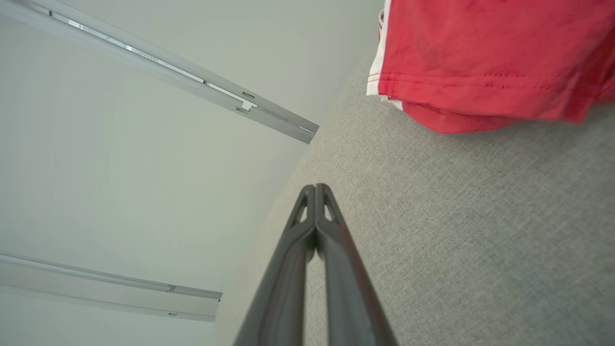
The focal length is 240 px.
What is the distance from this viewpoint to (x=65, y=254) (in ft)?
2.94

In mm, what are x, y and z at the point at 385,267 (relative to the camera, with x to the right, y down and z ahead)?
(59, 73, 183)

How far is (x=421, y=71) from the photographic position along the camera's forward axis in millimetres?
165

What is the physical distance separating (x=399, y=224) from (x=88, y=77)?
0.81 meters

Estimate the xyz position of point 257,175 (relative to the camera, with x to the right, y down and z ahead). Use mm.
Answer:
(-176, 10, 831)

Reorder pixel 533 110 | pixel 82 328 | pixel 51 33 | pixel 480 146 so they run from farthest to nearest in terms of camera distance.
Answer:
1. pixel 82 328
2. pixel 51 33
3. pixel 480 146
4. pixel 533 110

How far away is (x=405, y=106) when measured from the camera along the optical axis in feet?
0.66

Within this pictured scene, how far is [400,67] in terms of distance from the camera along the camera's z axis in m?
0.18

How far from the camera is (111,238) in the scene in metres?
0.89

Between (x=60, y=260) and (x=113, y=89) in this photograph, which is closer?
(x=113, y=89)

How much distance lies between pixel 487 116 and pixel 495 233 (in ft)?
0.21

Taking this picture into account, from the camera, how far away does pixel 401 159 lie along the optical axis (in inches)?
8.11

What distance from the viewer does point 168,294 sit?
109.0 centimetres

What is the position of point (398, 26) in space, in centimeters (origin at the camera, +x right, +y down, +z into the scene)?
(6.8, -11.0, 17.6)

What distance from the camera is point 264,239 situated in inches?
17.45

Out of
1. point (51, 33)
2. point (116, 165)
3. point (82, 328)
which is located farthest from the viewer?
point (82, 328)

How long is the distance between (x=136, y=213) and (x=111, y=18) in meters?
0.62

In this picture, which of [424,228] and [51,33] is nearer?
[424,228]

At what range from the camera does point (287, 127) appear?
74.8cm

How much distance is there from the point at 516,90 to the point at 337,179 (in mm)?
200

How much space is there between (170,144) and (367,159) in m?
0.68

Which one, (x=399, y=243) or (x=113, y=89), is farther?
(x=113, y=89)

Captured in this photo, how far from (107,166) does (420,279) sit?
0.91 meters
